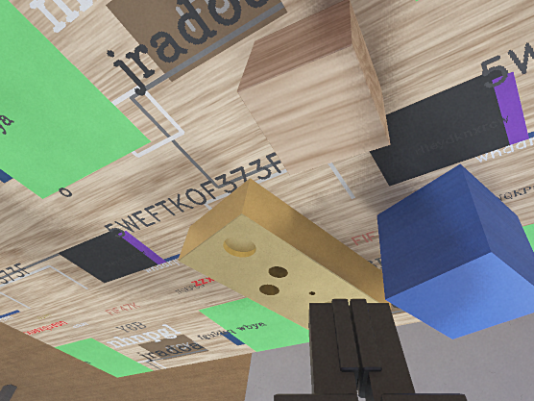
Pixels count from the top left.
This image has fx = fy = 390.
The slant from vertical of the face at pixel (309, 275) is 90°.
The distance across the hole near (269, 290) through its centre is 0.013 m.
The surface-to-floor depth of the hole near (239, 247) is 0.004 m.
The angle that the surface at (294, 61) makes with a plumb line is 0°.
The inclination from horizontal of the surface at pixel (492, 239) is 89°.
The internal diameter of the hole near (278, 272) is 0.012 m.
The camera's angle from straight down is 47°.
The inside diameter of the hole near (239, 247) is 0.019 m.
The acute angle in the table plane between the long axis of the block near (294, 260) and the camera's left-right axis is 41°.
